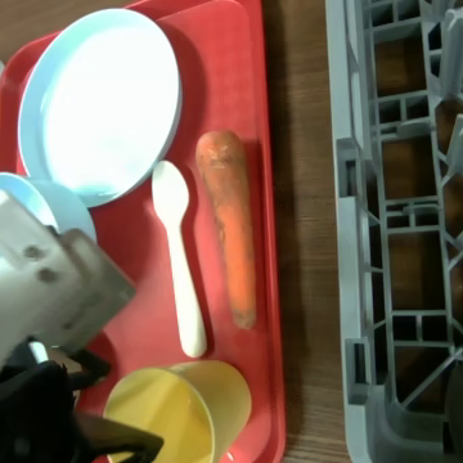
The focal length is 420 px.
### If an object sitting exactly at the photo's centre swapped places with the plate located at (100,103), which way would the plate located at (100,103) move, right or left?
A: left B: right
B

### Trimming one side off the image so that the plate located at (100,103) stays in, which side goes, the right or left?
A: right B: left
A

